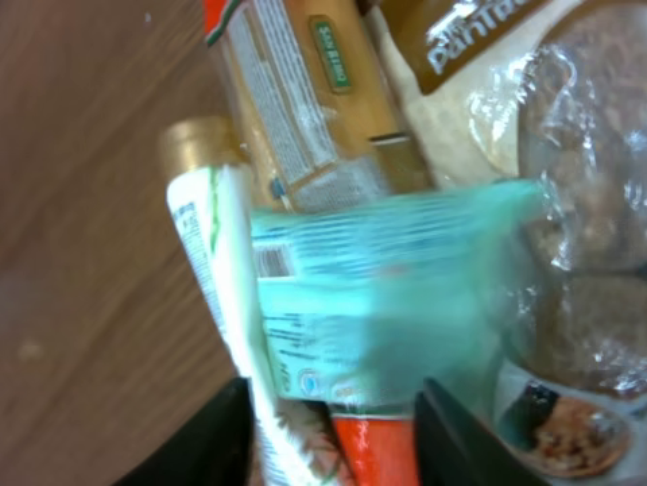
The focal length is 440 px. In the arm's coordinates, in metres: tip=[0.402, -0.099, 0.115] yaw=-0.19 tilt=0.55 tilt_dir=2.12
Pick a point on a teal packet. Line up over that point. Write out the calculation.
Teal packet: at (398, 276)
Spot straight below the gripper: (402, 335)
Offset right in the picture ≈ -0.002 m
Offset up in the picture ≈ 0.021 m
Picture right, in the arm's axes = (cos(yaw), sin(yaw)) = (cos(-0.19), sin(-0.19)) = (0.982, -0.189)
Picture up, in the arm's axes = (-sin(yaw), cos(yaw)) = (0.189, 0.982)
Move = offset right × picture right + offset up × picture up = -0.002 × (0.982, -0.189) + 0.021 × (0.189, 0.982) = (0.002, 0.021) m
New position = tip + move = (0.402, -0.099) + (0.002, 0.021) = (0.404, -0.078) m
Distance to move = √(0.002² + 0.021²) = 0.021 m
Lined up already (within 0.02 m)? 0.021 ≥ 0.02, so no
